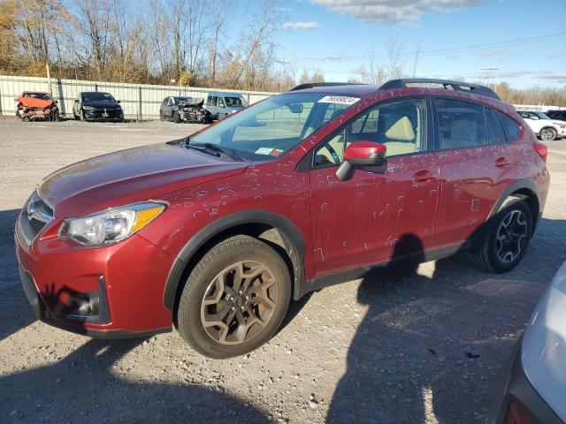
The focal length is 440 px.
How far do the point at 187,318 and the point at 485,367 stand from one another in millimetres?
1971

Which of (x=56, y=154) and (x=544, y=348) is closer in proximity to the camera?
(x=544, y=348)

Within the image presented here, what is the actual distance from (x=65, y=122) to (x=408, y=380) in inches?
966

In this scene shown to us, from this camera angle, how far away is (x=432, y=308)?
3.70m

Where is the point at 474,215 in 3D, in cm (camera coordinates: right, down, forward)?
(173, 3, 396)

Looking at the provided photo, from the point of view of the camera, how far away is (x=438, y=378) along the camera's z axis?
109 inches

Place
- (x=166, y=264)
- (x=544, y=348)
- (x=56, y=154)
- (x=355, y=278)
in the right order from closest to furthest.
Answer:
1. (x=544, y=348)
2. (x=166, y=264)
3. (x=355, y=278)
4. (x=56, y=154)

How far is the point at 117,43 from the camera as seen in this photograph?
38312 mm

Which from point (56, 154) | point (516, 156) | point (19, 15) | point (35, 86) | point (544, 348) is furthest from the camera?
point (19, 15)

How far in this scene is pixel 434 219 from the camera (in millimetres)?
3672

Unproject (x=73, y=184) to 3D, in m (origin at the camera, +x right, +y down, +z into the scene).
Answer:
(-1.36, -0.18, 2.86)

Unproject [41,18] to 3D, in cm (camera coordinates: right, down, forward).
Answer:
(-1841, -1471, 3341)

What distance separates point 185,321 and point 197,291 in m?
0.21

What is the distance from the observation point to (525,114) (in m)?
23.9

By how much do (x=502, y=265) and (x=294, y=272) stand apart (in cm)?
254

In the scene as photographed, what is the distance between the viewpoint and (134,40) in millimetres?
38812

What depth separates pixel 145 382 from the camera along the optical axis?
8.62 feet

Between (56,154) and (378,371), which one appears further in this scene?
(56,154)

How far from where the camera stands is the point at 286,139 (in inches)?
130

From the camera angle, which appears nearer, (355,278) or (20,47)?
(355,278)

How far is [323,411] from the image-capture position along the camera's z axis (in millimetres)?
2453

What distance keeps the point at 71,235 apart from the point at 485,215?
346 cm

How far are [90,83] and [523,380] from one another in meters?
31.8
